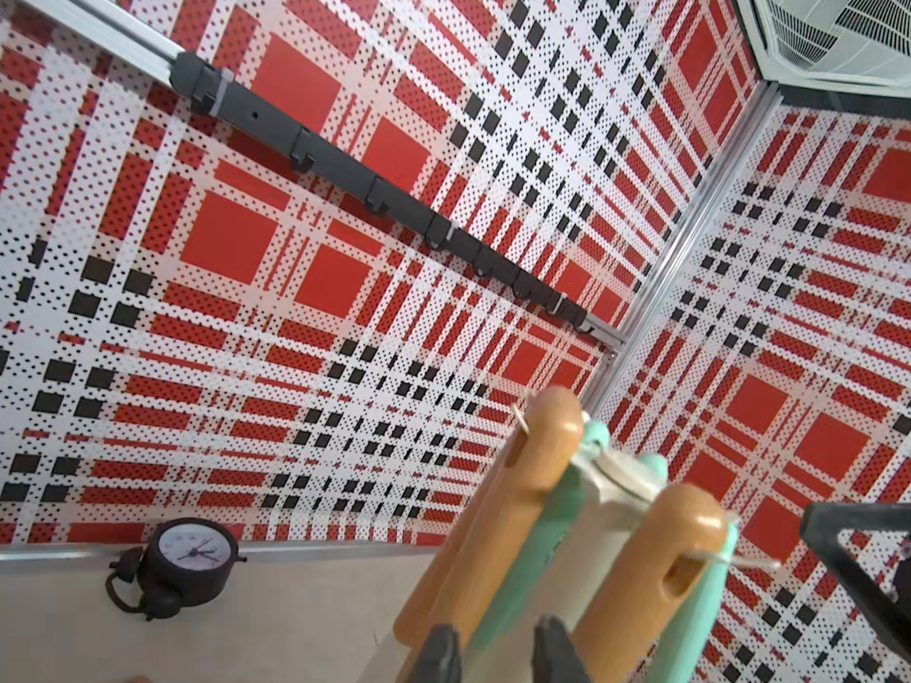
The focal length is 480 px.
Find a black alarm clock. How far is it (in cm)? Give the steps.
Position in the image: (180, 565)
Edges: (150, 539), (199, 604)
Span in pixels = √((199 − 150)² + (604 − 539)²) = 81 px
Physical span ≈ 8.1 cm
Depth = focal length × physical span ÷ span in pixels = 480 × 8.1 ÷ 81 = 48.0 cm
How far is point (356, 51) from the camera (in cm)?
45.5
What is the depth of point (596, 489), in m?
0.152
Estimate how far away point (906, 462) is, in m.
0.638
